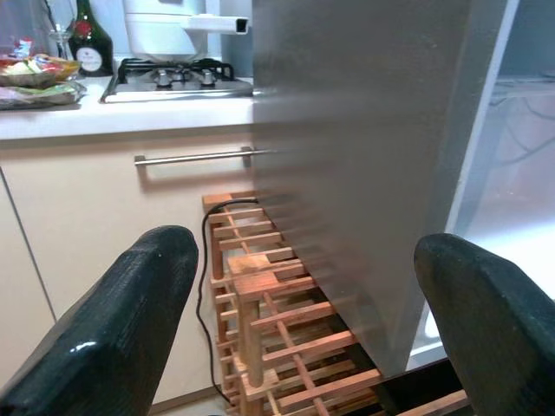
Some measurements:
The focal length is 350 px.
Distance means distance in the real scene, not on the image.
the spot at pixel 67,30 → the spot at pixel 187,209 length:
59.5 cm
the spot at pixel 187,209 camera range:
65.6 cm
the spot at pixel 433,249 depth estimate:
9.3 cm
measured depth of the spot at pixel 59,208:
57.6 cm
the spot at pixel 191,216 depth estimate:
66.5 cm
